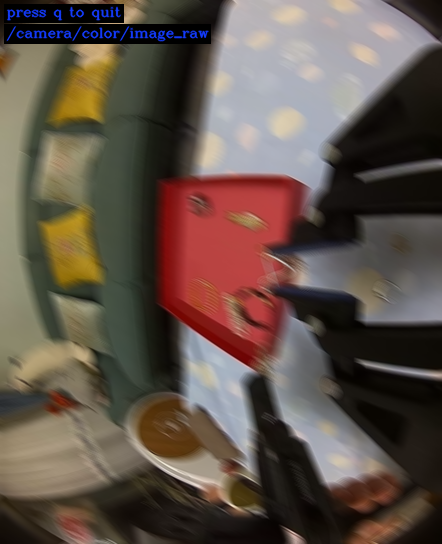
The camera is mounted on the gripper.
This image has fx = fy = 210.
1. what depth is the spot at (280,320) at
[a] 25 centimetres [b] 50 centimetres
a
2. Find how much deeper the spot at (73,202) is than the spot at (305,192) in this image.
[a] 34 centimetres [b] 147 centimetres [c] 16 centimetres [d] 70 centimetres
d
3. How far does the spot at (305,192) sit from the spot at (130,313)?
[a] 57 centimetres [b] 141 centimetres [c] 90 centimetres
c
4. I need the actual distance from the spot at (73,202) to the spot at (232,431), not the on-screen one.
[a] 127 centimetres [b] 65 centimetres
a
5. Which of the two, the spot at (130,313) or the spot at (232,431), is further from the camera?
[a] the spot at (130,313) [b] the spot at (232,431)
a
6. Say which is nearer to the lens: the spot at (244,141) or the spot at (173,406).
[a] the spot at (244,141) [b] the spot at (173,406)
a
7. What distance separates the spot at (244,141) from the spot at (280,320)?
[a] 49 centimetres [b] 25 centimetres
b
